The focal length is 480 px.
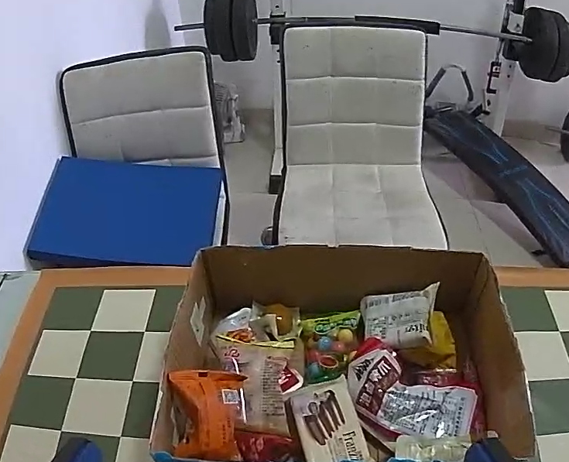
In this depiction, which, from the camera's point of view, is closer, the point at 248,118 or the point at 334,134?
the point at 334,134

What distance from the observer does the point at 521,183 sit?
1681mm

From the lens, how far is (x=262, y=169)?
2.025m

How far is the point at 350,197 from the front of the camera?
47.78 inches

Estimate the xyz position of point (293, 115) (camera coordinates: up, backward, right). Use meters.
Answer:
(0.310, -1.248, 0.023)

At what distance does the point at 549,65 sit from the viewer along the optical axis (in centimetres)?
156.1

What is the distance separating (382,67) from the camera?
3.841 feet

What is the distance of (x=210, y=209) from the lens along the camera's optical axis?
1067mm

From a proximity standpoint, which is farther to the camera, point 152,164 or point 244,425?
point 152,164

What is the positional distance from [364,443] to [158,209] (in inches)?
30.48

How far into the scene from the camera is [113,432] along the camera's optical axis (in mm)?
460

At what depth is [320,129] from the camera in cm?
127.2

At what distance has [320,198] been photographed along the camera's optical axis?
1.211 m

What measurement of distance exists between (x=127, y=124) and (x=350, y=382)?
900 mm

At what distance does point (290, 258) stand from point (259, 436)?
19.1 centimetres

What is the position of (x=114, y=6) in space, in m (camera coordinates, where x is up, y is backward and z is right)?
(0.724, -1.312, -0.521)

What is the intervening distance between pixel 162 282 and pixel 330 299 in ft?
0.760

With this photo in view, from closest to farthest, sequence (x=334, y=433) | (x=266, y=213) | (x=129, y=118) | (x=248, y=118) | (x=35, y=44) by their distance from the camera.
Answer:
(x=334, y=433) → (x=35, y=44) → (x=129, y=118) → (x=266, y=213) → (x=248, y=118)

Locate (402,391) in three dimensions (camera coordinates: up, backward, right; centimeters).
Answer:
(-15.7, -44.2, 11.9)

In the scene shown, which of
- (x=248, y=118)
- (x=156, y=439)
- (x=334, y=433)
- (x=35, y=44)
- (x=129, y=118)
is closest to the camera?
(x=156, y=439)

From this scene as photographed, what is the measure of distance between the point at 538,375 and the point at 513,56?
1.620 metres

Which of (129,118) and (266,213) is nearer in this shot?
(129,118)

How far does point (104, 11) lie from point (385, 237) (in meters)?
1.043
